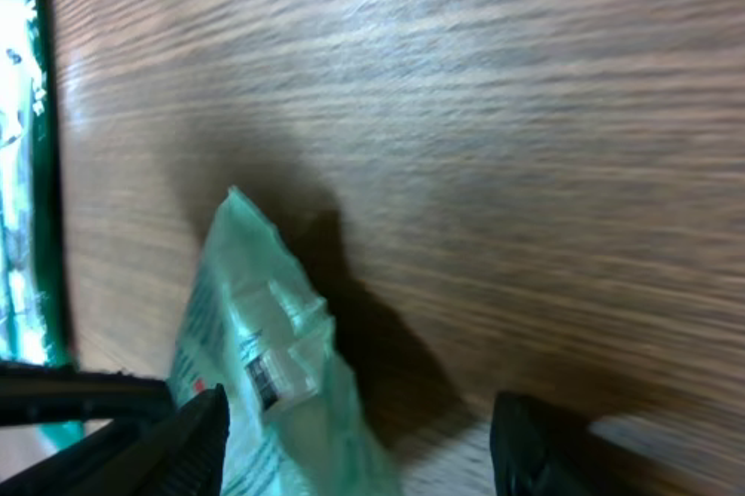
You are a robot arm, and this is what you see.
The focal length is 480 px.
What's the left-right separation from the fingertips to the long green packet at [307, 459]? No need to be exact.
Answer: left 10 millimeters
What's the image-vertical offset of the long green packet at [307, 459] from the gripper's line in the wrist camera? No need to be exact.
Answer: down 8 millimeters
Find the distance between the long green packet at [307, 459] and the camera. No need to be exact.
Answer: around 94 millimeters
